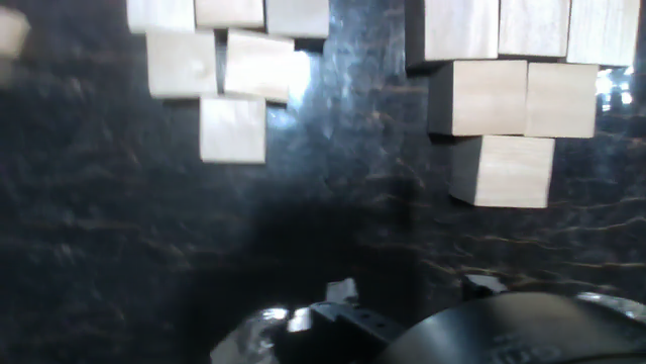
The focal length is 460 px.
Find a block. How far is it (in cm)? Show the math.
Location: (501, 177)
Endpoints: (500, 206), (504, 136)
Size in pixels = √((504 - 500)² + (206 - 136)²) = 70 px
Actual size ≈ 5.7 cm
Depth = focal length × actual size / size in pixels = 460 × 5.7 / 70 = 37.5 cm
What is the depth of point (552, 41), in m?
0.363
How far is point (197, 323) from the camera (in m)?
0.423
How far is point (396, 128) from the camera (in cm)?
41.9
